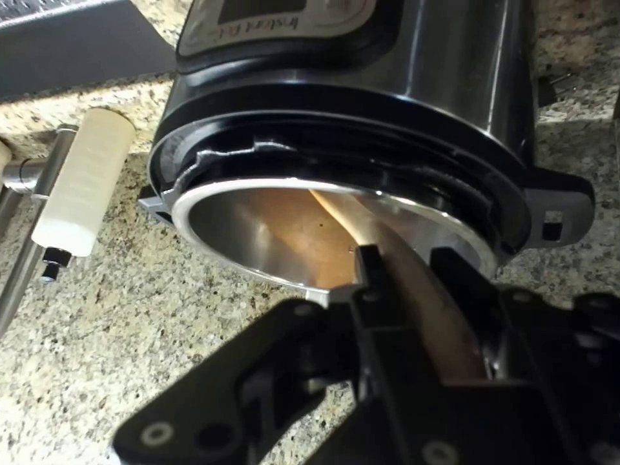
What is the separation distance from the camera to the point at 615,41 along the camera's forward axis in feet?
1.172

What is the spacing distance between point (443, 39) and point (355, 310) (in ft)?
0.508

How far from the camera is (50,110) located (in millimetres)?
634

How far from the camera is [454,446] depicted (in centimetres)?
7.0

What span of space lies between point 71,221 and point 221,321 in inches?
8.26

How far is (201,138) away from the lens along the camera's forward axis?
0.236 meters

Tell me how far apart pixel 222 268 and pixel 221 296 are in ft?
0.107

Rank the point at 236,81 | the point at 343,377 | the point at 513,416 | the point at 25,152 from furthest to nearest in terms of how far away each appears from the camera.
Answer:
the point at 25,152 → the point at 236,81 → the point at 343,377 → the point at 513,416

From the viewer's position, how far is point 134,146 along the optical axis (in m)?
0.670

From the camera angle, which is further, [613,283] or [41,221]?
[41,221]

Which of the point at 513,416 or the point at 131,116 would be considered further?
the point at 131,116

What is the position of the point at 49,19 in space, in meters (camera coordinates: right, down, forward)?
(-0.372, -0.304, 0.692)

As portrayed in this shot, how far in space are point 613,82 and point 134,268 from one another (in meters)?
0.544

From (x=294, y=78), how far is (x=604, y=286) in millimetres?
327

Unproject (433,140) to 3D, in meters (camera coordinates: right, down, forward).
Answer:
(0.053, -0.039, 0.200)

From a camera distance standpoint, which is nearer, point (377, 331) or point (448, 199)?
point (377, 331)

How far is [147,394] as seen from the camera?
517 mm

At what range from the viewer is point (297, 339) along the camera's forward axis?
0.109m

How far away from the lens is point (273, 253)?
361mm

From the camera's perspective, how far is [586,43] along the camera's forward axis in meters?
0.364

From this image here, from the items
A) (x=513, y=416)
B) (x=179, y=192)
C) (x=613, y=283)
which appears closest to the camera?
(x=513, y=416)

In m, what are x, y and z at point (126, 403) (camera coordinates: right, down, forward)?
(-0.199, 0.186, 0.523)

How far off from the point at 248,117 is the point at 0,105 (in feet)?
1.963
